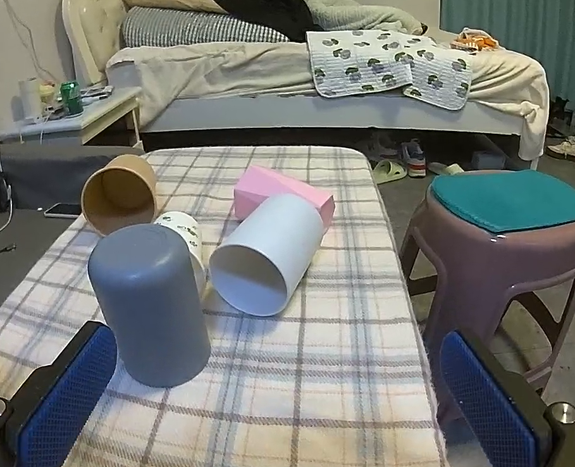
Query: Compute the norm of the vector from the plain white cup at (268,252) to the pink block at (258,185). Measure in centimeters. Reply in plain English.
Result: Estimated: 13.6 centimeters.
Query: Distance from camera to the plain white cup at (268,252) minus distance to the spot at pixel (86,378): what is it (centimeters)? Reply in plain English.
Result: Something like 20.3 centimeters.
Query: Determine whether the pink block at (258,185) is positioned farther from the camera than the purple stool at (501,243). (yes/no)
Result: no
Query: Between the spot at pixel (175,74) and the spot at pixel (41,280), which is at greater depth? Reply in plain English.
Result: The farther one is the spot at pixel (175,74).
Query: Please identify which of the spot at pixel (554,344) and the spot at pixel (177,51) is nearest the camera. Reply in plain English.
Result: The closer one is the spot at pixel (554,344).
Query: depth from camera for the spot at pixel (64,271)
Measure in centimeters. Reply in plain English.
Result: About 37.0 centimeters from the camera.
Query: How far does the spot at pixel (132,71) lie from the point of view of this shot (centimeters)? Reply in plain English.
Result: Approximately 146.8 centimeters.
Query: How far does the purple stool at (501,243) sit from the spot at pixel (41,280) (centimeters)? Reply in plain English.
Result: I'd say 58.3 centimeters.
